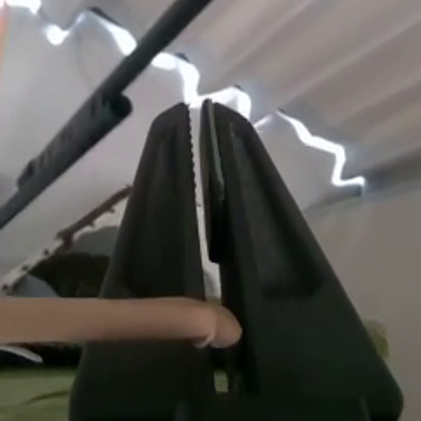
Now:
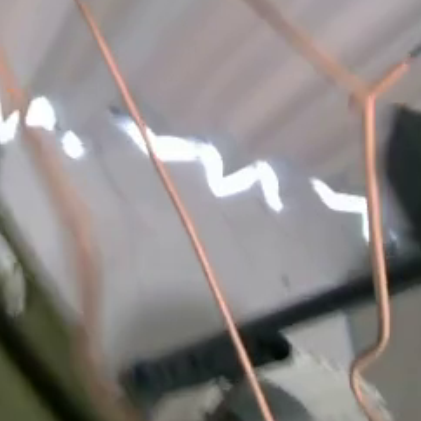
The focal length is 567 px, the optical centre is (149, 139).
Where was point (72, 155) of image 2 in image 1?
[52, 42]
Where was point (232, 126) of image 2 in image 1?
[208, 37]
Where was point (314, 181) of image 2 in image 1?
[289, 118]
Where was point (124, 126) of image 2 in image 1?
[107, 26]
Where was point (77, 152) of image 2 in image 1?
[57, 40]
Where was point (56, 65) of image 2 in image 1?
out of view
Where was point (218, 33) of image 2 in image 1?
out of view
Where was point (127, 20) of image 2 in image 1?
out of view
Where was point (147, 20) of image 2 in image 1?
out of view
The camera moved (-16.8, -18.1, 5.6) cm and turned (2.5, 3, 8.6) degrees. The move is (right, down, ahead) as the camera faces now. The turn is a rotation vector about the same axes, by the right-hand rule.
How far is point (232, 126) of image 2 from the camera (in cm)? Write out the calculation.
Match in image 1: (208, 37)
Lens distortion: small
Without the rotation = (208, 37) rotated by (-2.5, -3, -8.6) degrees = (164, 57)
Parallax in y = 57 - 126 = -69 px
Pixels from centre = 57 - 139 = -82 px
Depth = (focal length · move down - pixels from centre · move ahead) / parallax = (567 · (-18.1) - (-82) · 5.6) / (-69) = (-10262.7 - (-459.2)) / (-69) = -9803.5 / (-69) = 142.1 cm
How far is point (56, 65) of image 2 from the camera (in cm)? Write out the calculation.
Match in image 1: out of view, so can't triangulate
Depth ≈ 125.2 cm
